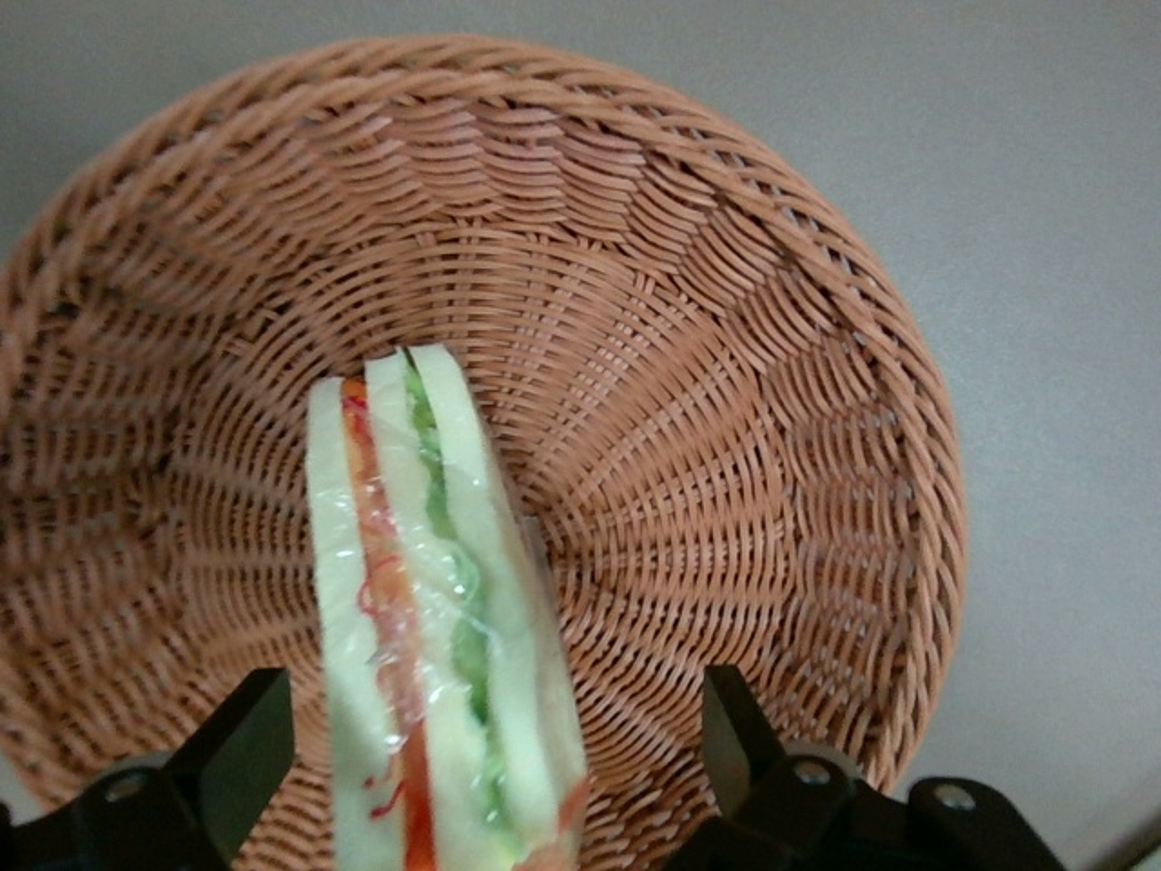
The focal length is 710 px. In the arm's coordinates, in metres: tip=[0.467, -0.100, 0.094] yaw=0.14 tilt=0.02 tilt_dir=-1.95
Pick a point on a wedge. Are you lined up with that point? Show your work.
Wedge: pixel (481, 763)
Where the gripper would land: (538, 637)
Gap right in the image ≈ -0.012 m
Gap up in the image ≈ -0.023 m
Image right, in the arm's axes = (cos(yaw), sin(yaw)) = (cos(0.14), sin(0.14)) = (0.990, 0.140)
Image up, in the arm's axes = (-sin(yaw), cos(yaw)) = (-0.140, 0.990)
Move = gap right · image right + gap up · image up = -0.012 · (0.990, 0.140) + (-0.023) · (-0.140, 0.990) = (-0.009, -0.024) m
Target = tip + move = (0.467, -0.100) + (-0.009, -0.024) = (0.458, -0.124) m
Length of the move = √((-0.009)² + (-0.024)²) = 0.026 m
Lined up (within 0.02 m)? 0.026 ≥ 0.02, so no
